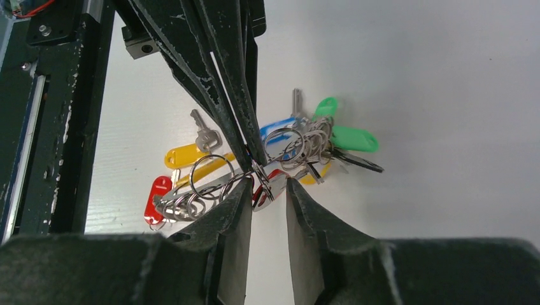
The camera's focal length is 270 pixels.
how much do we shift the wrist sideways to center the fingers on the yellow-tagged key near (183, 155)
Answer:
Left by 8.8 centimeters.
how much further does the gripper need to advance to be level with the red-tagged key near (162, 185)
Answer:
6.7 centimeters.
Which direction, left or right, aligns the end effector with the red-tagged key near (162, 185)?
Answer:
Left.
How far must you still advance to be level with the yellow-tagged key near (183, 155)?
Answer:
9.2 centimeters.
